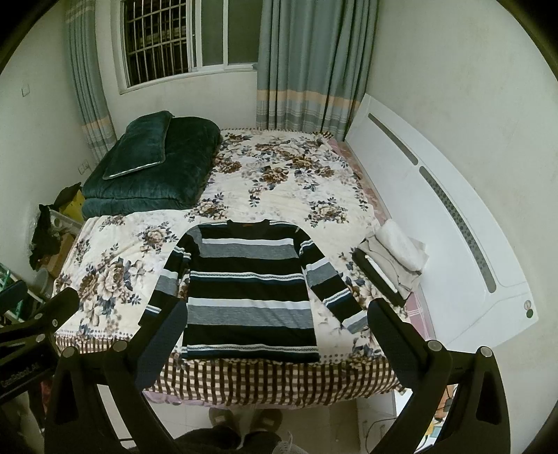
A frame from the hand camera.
* **the white headboard at <436, 217> camera depth:** 748 mm
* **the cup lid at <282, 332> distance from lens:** not visible
